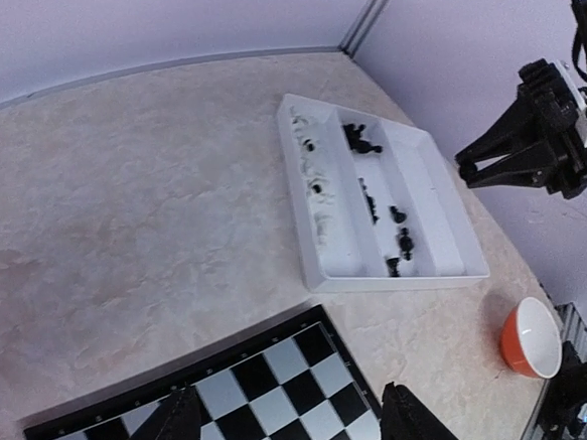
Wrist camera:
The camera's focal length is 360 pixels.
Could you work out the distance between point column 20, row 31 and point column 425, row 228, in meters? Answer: It's about 0.581 m.
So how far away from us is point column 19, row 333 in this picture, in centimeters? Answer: 21.8 cm or so.
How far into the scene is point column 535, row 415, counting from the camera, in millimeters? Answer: Looks like 377 mm.
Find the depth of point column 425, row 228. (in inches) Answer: Around 18.8 in.
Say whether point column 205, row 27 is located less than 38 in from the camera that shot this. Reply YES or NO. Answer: YES
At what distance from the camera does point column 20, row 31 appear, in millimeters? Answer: Around 284 mm.
